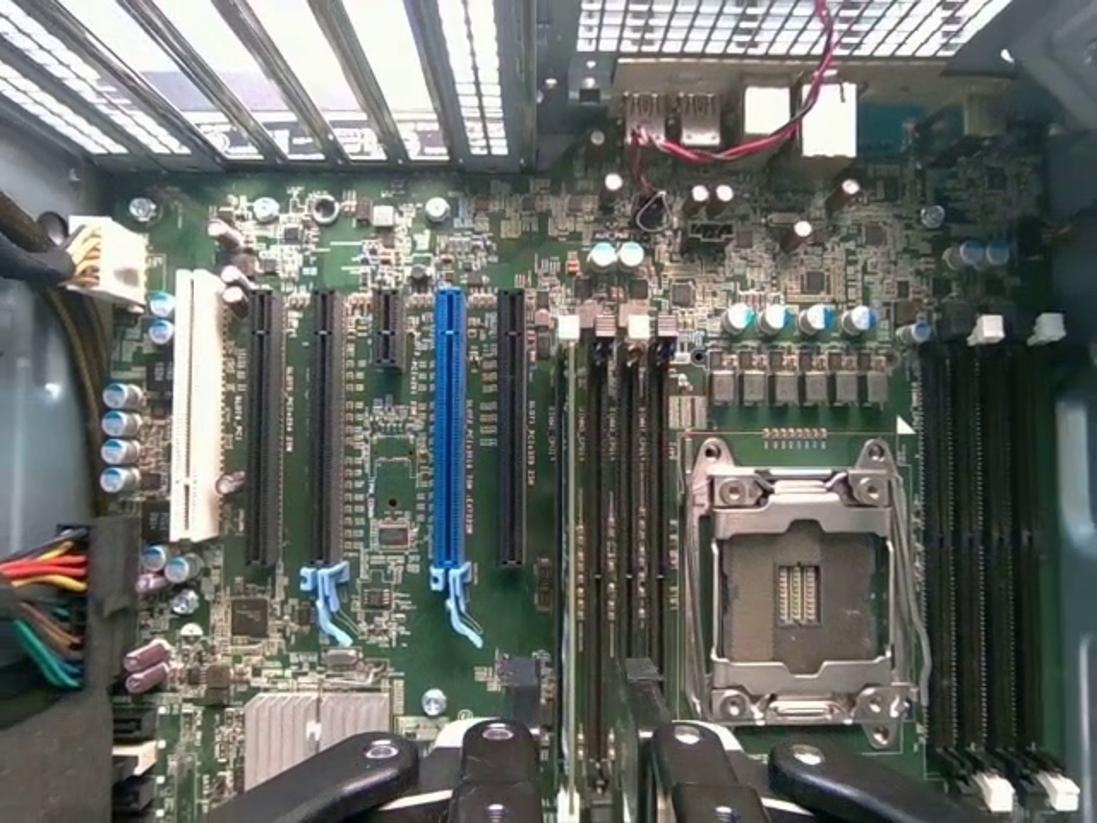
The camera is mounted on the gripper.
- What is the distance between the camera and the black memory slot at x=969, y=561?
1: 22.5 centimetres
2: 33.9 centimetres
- 1
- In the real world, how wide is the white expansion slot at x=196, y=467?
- 1.5 centimetres.
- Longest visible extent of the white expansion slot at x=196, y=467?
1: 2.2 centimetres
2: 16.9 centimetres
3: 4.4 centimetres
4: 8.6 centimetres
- 4
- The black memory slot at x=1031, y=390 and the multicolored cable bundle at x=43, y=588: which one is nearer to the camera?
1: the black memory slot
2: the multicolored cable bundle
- 2
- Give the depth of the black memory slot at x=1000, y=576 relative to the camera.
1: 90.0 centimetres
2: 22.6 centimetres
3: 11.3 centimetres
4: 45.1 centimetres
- 2
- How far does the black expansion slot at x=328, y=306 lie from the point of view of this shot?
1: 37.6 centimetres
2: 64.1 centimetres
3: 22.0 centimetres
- 3
